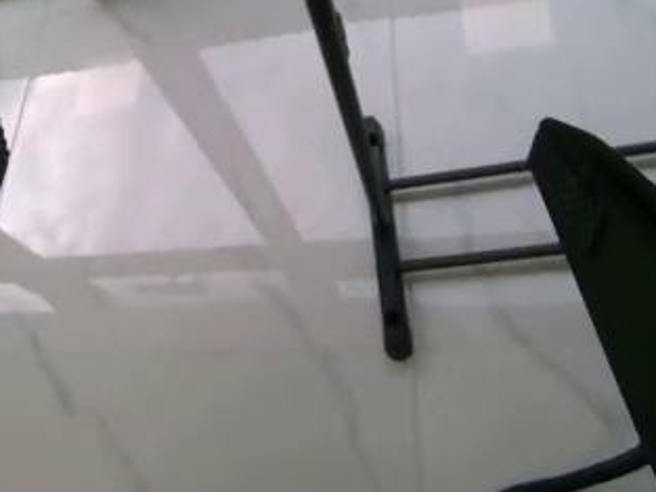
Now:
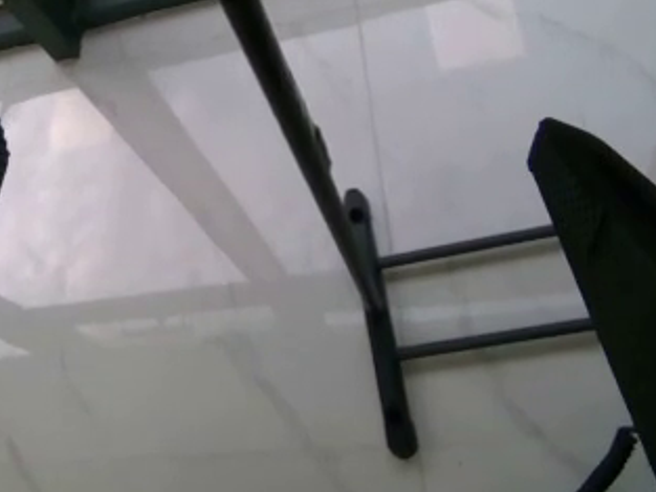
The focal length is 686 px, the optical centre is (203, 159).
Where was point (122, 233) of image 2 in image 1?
[148, 152]
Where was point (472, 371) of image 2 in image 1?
[472, 287]
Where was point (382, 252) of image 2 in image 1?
[393, 175]
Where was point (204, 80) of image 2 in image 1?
[232, 17]
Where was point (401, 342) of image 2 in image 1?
[404, 256]
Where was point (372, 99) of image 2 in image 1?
[394, 38]
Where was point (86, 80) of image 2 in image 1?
[122, 13]
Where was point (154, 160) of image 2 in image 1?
[182, 87]
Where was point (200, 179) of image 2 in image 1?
[225, 105]
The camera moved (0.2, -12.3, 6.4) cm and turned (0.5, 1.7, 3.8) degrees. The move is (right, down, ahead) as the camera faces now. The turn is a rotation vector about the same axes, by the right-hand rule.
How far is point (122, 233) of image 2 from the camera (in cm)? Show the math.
Same point in image 1: (148, 152)
Lens distortion: small
Without the rotation = (148, 152) rotated by (-0.5, -1.7, -3.8) degrees = (127, 162)
Shift in y = 162 - 233 = -71 px
Pixels from centre = 162 - 159 = 3 px
Depth = (focal length · move down - pixels from centre · move ahead) / shift = (686 · (-12.3) - 3 · 6.4) / (-71) = (-8437.8 - 19.2) / (-71) = -8457 / (-71) = 119.1 cm
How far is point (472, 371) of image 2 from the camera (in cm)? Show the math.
Same point in image 1: (472, 287)
Lens distortion: small
Without the rotation = (472, 287) rotated by (-0.5, -1.7, -3.8) degrees = (457, 274)
Shift in y = 274 - 371 = -97 px
Pixels from centre = 274 - 159 = 115 px
Depth = (focal length · move down - pixels from centre · move ahead) / shift = (686 · (-12.3) - 115 · 6.4) / (-97) = (-8437.8 - 736) / (-97) = -9173.8 / (-97) = 94.6 cm
